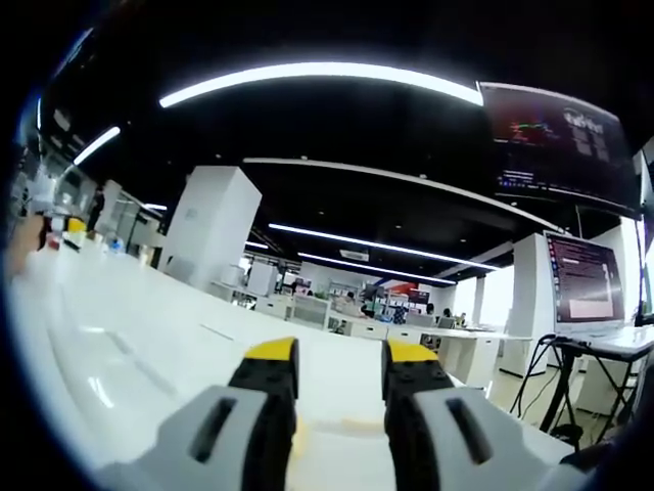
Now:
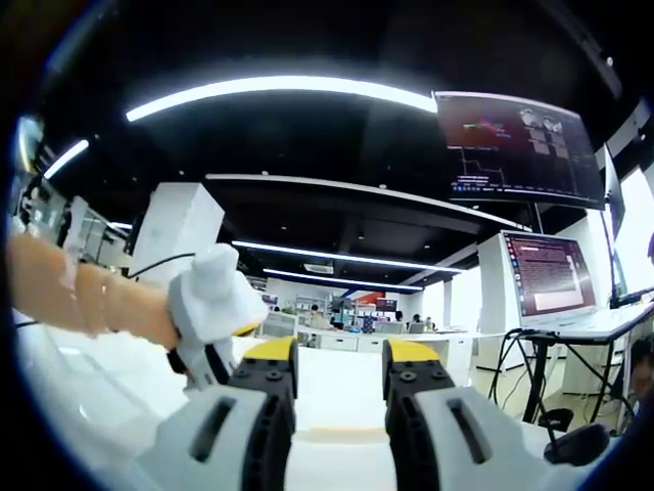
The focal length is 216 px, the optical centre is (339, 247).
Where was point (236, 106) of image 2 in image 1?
[274, 92]
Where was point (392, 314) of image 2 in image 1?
[424, 306]
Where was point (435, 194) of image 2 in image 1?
[475, 188]
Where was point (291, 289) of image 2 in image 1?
[325, 274]
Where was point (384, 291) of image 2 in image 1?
[417, 282]
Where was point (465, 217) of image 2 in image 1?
[503, 213]
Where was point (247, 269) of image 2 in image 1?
[282, 252]
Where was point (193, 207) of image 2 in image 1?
[230, 190]
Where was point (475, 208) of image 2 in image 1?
[513, 204]
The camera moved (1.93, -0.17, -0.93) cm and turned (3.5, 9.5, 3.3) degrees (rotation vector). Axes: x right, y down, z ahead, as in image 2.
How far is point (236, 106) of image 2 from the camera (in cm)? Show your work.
Same point in image 1: (274, 92)
Lens distortion: too large to triangulate
Depth ≈ 189.6 cm
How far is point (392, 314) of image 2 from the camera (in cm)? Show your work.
Same point in image 1: (424, 306)
Lens distortion: too large to triangulate
Depth ≈ 482.9 cm
